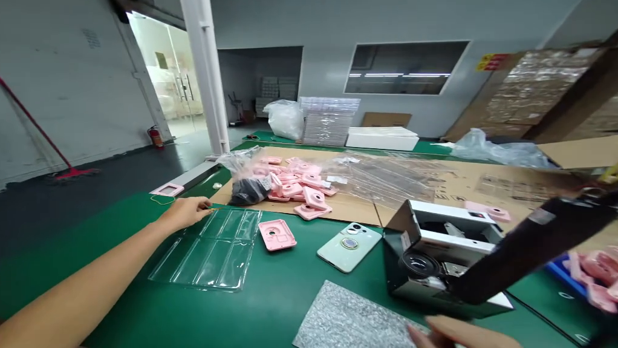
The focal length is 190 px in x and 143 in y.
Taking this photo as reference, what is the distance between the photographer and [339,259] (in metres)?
0.389

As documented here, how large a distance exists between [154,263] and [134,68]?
3.685 m

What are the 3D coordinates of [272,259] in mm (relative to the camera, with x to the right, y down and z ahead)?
(-76, 239, 367)

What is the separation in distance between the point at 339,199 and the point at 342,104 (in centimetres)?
83.0

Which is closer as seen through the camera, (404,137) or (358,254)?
(358,254)

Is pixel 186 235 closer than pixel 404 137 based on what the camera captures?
Yes

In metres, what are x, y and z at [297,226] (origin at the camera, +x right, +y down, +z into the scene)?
(-0.032, 0.188, 0.489)

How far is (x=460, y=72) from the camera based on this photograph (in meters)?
4.634

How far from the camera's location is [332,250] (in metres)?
0.413

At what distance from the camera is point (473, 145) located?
1275 mm

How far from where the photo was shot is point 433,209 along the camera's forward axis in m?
0.395

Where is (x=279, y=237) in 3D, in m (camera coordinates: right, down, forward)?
(-0.069, 0.196, 0.416)

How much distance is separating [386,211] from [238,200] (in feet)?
1.449

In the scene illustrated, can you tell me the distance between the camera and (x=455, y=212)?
39.5 cm

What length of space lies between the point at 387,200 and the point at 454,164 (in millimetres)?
709

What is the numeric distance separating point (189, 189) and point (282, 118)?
995 millimetres

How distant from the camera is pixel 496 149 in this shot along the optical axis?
122.7cm

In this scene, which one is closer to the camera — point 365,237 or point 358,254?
point 358,254

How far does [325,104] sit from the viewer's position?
3.754 ft

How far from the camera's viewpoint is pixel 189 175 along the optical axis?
0.759 metres

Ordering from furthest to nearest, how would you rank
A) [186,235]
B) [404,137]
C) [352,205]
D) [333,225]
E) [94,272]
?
[404,137], [352,205], [333,225], [186,235], [94,272]

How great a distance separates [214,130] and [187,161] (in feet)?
12.852

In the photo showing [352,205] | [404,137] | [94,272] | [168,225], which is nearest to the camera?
[94,272]
